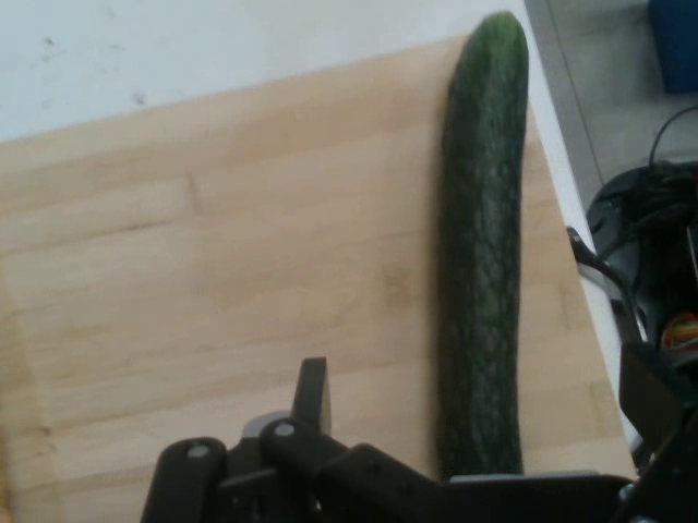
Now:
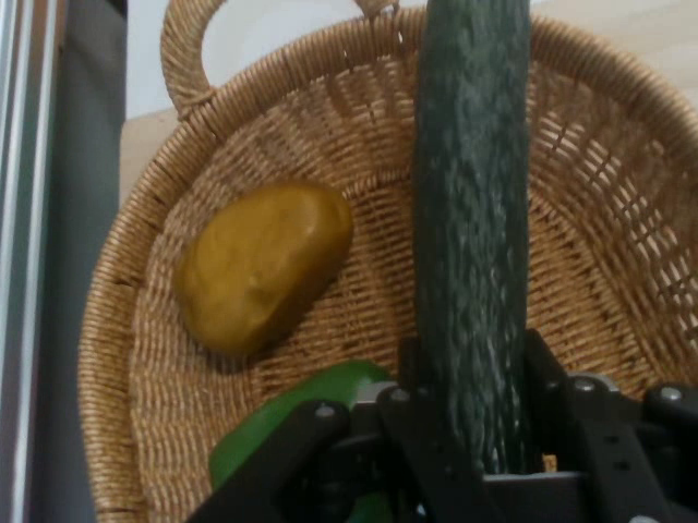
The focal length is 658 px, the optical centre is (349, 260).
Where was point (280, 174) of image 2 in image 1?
out of view
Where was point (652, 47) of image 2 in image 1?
[31, 213]
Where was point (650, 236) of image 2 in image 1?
out of view
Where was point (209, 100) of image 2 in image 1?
out of view
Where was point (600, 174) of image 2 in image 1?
out of view
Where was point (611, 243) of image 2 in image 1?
out of view
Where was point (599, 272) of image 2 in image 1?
out of view
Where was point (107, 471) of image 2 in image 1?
out of view
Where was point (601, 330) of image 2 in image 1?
out of view
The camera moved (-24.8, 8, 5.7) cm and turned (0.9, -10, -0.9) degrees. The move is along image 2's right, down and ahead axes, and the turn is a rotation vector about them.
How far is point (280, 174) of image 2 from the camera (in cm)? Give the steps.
Same point in image 1: out of view, so can't triangulate
Estimated depth ≈ 33.0 cm
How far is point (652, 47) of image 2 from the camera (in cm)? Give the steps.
Same point in image 1: (31, 213)
Lens distortion: small
With the camera's turn undone = (31, 213) rotated by (-0.9, 10, 0.9) degrees = (164, 222)
Disparity in x = 164 − 652 = -488 px
Pixels from centre = 164 − 349 = -185 px
Depth = (focal length × move right − pixels from centre × move ahead) ÷ disparity = (658 × (-24.8) − (-185) × 5.7) ÷ (-488) = (-16318.4 − (-1054.5)) ÷ (-488) = -15263.9 ÷ (-488) = 31.3 cm
